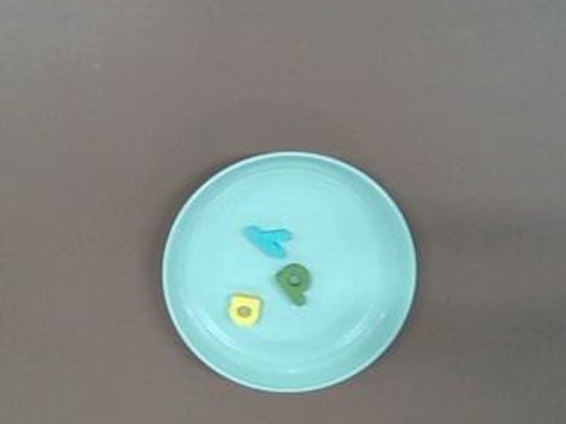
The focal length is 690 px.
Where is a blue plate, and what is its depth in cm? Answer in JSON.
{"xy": [290, 271], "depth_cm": 55.7}
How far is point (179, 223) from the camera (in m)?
0.535
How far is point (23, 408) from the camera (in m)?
0.606
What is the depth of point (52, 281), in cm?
57.9
